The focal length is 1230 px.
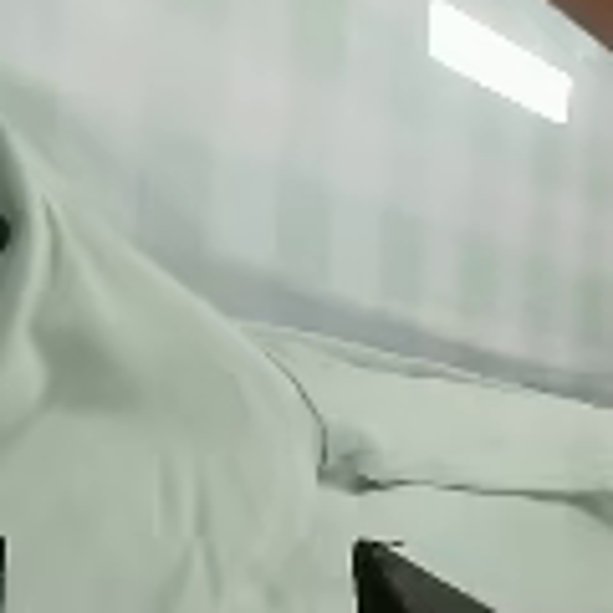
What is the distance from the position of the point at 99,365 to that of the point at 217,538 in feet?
0.283

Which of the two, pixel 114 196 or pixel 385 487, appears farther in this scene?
pixel 385 487

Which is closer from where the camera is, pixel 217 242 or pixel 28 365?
pixel 28 365

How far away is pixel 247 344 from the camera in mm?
421

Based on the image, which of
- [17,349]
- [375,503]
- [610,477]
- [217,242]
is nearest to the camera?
[17,349]

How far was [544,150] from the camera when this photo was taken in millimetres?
648

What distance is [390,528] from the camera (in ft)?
1.701

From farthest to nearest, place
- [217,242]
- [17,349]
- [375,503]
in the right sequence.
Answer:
[375,503], [217,242], [17,349]

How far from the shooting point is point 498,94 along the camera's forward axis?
0.599 metres

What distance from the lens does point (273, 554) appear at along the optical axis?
17.42 inches

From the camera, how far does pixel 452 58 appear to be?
55.6cm

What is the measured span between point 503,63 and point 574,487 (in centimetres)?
23.9

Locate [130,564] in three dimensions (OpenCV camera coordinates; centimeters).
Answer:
(-5.5, 8.1, 37.6)

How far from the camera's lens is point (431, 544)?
0.552 m

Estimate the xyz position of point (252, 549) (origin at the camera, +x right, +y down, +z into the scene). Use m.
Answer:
(-0.019, 0.086, 0.432)

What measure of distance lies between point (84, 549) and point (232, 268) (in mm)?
113

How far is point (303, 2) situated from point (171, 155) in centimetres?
9.8

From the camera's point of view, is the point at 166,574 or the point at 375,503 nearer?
the point at 166,574

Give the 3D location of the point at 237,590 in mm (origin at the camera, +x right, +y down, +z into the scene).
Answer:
(-24, 100, 425)

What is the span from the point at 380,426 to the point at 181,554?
12.7 cm

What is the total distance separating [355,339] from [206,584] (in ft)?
0.412

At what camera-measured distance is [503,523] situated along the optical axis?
61.8 centimetres

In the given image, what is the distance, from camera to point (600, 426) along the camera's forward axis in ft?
2.381
